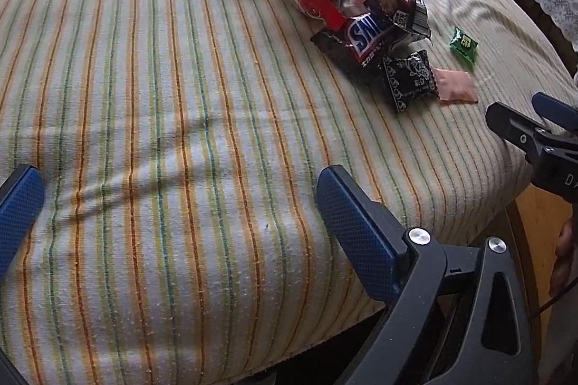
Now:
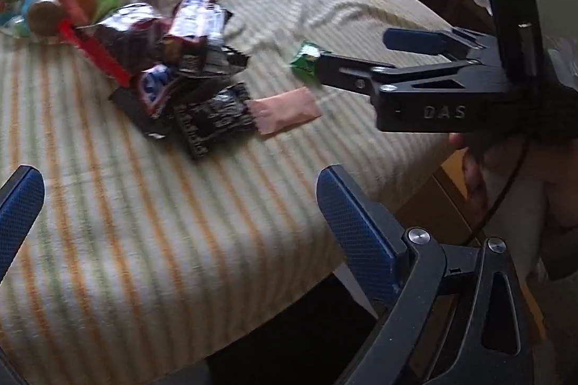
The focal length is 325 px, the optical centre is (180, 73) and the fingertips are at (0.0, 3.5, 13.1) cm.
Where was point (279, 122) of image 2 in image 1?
[452, 93]
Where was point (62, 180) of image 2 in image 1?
[280, 114]
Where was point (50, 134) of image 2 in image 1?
[258, 64]
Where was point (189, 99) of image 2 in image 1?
[394, 54]
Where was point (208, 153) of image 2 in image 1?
[405, 109]
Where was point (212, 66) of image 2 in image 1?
[418, 27]
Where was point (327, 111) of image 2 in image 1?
[479, 97]
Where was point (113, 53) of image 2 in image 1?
out of view
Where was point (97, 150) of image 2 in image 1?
[310, 88]
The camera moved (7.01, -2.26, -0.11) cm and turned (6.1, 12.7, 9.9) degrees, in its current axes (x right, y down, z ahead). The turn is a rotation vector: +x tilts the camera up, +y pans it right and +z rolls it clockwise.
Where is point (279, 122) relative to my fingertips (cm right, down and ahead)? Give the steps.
Match in image 1: (452, 93)
Lens distortion: too large to triangulate
Estimated depth ≈ 17.6 cm
Right of the camera ≈ 5.6 cm
Down from the camera ≈ 2.8 cm
From the fingertips = (right, down, depth) − fingertips = (5.6, 2.8, 17.6) − (0.0, 3.5, 13.1) = (5.6, -0.7, 4.5) cm
Would the fingertips close on that exact spot? no
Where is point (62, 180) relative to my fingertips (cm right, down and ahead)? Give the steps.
Match in image 1: (280, 114)
Lens distortion: too large to triangulate
Estimated depth ≈ 13.7 cm
Right of the camera ≈ -5.4 cm
Down from the camera ≈ 4.9 cm
From the fingertips = (right, down, depth) − fingertips = (-5.4, 4.9, 13.7) − (0.0, 3.5, 13.1) = (-5.4, 1.4, 0.6) cm
Would the fingertips close on that exact spot? no
